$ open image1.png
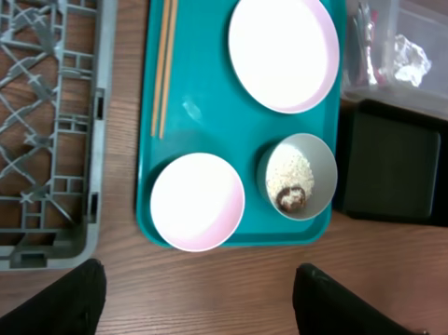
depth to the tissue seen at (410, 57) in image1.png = 0.502 m.
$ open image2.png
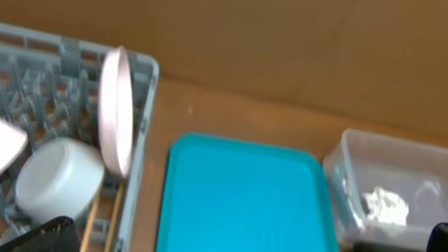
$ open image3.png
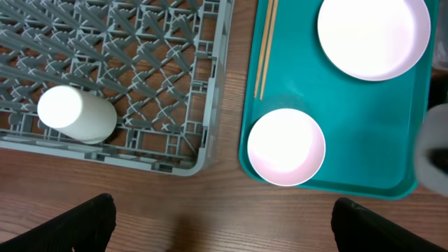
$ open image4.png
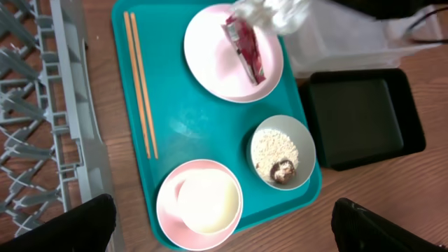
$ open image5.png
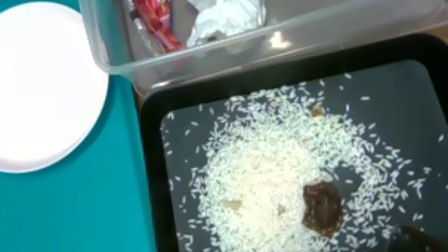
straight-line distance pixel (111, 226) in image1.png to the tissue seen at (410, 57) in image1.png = 0.519 m.
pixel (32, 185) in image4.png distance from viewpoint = 0.279 m.
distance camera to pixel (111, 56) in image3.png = 0.407 m.
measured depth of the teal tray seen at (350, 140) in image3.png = 0.393 m.
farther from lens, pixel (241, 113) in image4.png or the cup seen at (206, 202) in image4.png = Pixel (241, 113) in image4.png.
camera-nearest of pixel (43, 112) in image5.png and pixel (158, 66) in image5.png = Pixel (158, 66) in image5.png.
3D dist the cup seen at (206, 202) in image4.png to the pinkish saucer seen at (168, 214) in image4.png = 0.058 m.
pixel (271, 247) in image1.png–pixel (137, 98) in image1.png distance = 0.290 m.
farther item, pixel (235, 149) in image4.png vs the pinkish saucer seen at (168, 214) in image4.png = Pixel (235, 149) in image4.png.
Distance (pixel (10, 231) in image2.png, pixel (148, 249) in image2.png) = 0.181 m.
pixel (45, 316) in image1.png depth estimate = 0.058 m.
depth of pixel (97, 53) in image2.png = 0.638 m.
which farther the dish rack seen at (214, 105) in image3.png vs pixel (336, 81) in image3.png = Pixel (336, 81) in image3.png.
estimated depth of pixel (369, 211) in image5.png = 0.431 m.
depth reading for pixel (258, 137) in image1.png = 0.448 m.
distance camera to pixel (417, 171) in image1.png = 0.586 m.
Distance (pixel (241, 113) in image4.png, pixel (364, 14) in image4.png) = 0.235 m.
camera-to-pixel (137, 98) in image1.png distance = 0.378 m.
